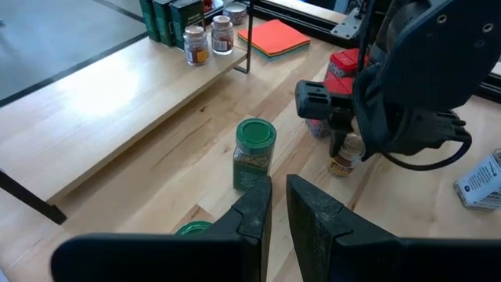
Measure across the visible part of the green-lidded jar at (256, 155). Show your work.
Physical size: about 4.4 cm
Edge pixels: (233, 152), (271, 158)
Apparent size = sqrt((271 - 233)^2 + (158 - 152)^2) = 38 px
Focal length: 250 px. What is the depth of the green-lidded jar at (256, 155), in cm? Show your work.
Depth = focal length * physical size / apparent size = 250 * 4.4 / 38 = 28.9 cm
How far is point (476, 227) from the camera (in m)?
0.330
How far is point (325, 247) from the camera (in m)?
0.063
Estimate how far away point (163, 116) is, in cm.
37.8
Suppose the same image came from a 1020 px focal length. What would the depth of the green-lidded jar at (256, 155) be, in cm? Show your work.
Depth = focal length * physical size / apparent size = 1020 * 4.4 / 38 = 118.1 cm
